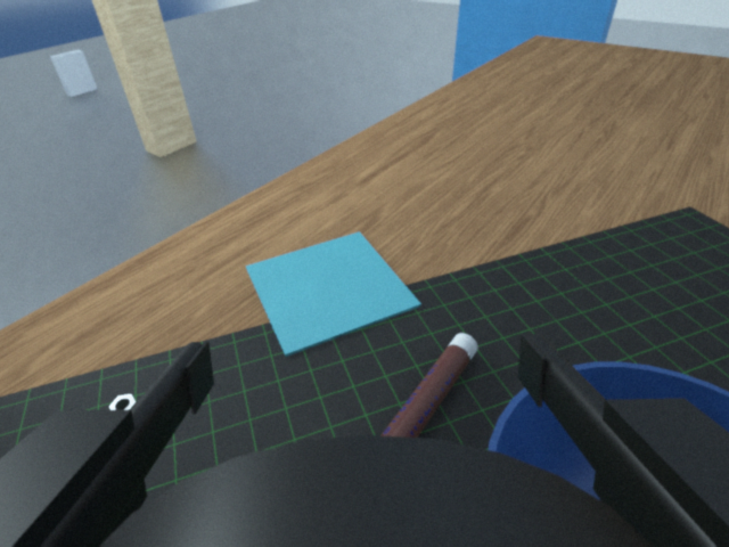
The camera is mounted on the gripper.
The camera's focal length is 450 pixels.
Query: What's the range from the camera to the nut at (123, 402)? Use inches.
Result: 10.4 inches from the camera.
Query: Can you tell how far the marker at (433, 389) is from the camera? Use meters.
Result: Close to 0.252 meters.
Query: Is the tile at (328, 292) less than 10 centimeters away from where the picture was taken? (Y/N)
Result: N.
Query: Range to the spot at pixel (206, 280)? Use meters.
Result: Somewhere near 0.354 meters.
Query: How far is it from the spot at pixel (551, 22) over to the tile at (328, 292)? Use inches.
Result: I'd say 63.3 inches.
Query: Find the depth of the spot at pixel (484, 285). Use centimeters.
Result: Estimated at 34.1 centimeters.
